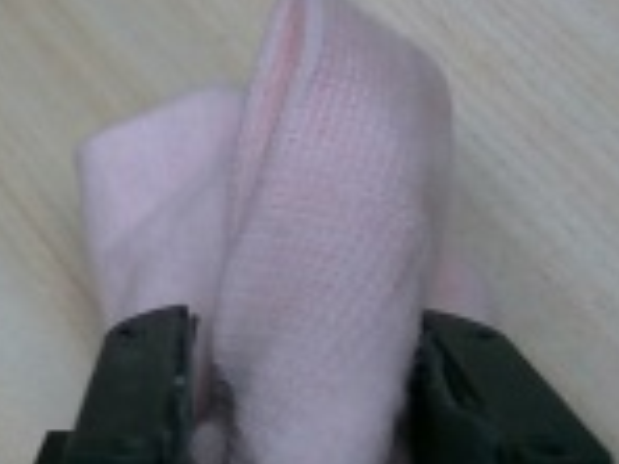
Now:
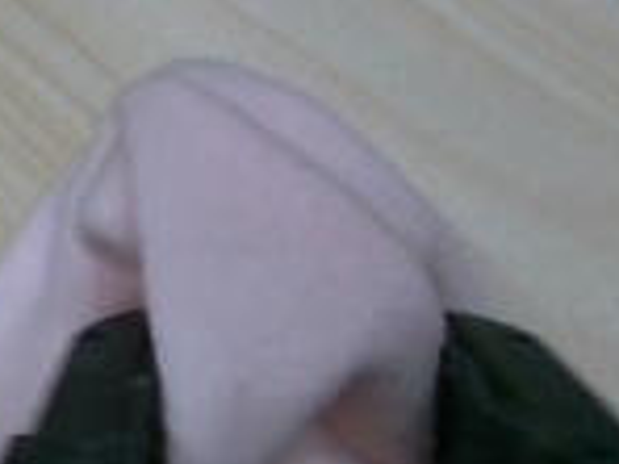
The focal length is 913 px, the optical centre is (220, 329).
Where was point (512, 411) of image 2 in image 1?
on the gripper
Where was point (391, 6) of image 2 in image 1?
out of view
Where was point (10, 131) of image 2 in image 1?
out of view
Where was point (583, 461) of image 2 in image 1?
on the gripper
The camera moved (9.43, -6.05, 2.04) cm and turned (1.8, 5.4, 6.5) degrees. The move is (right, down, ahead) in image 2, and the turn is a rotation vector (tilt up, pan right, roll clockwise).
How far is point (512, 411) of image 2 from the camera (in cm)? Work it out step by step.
Same point in image 1: it moves with the camera, so can't triangulate
Depth ≈ 7.8 cm
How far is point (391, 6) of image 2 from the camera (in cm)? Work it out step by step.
Same point in image 1: out of view, so can't triangulate
Depth ≈ 13.6 cm
